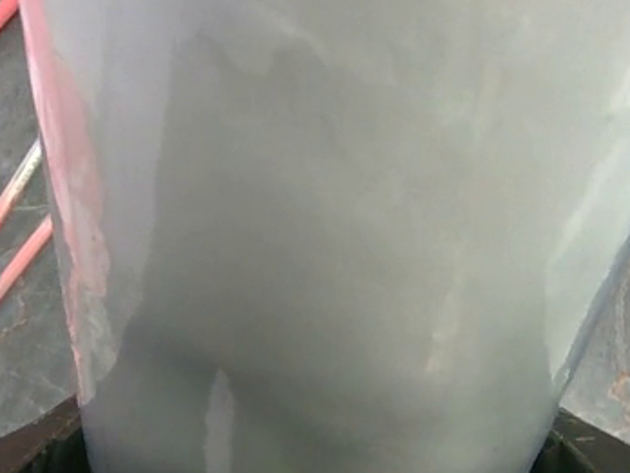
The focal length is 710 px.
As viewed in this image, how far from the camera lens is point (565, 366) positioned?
7.9cm

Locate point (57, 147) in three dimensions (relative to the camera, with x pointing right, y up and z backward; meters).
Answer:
(-0.024, 0.008, -0.066)

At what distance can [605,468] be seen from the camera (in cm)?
8.5

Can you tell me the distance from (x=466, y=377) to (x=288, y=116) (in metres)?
0.03

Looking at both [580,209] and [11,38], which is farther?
[11,38]

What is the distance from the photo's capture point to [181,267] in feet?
0.21

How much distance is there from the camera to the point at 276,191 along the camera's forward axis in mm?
57

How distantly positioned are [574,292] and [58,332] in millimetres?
303

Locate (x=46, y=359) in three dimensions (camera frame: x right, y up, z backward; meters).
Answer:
(-0.125, -0.057, -0.327)

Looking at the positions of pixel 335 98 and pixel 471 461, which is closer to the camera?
pixel 335 98

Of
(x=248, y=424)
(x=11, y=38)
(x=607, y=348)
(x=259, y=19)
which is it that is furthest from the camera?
(x=11, y=38)

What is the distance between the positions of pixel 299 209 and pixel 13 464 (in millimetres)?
54

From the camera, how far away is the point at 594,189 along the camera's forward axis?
61 mm

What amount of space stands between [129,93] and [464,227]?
0.03m

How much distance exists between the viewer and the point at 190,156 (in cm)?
5.7

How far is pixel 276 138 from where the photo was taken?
5.5 cm

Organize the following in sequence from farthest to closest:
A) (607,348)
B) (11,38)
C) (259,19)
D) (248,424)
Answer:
(11,38), (607,348), (248,424), (259,19)

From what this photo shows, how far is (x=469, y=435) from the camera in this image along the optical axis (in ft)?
0.24

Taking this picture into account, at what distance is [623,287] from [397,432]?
30.9 cm

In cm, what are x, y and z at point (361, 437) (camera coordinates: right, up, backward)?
(0.5, -2.0, -7.1)

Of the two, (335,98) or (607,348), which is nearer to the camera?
(335,98)

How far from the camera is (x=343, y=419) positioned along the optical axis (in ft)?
0.23

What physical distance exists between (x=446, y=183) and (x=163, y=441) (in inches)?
1.70
